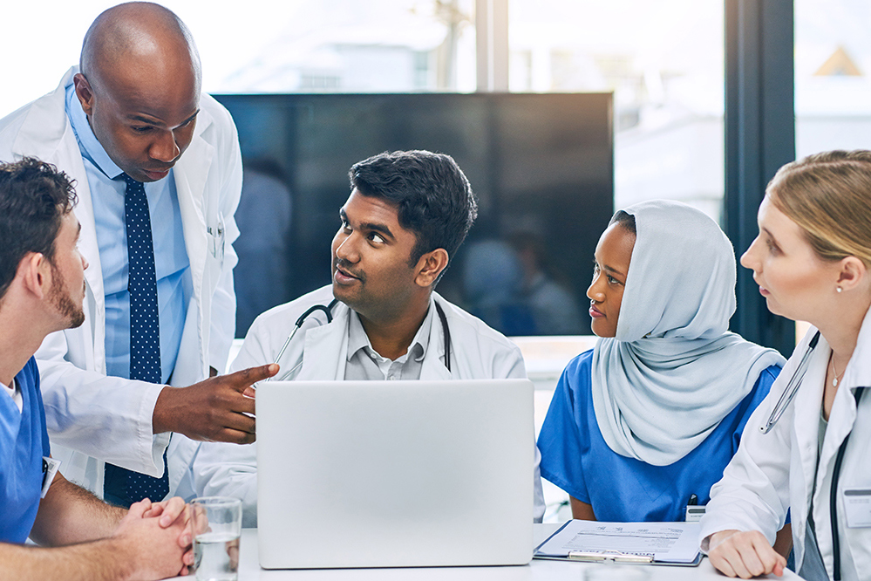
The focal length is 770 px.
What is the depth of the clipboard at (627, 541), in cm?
127.2
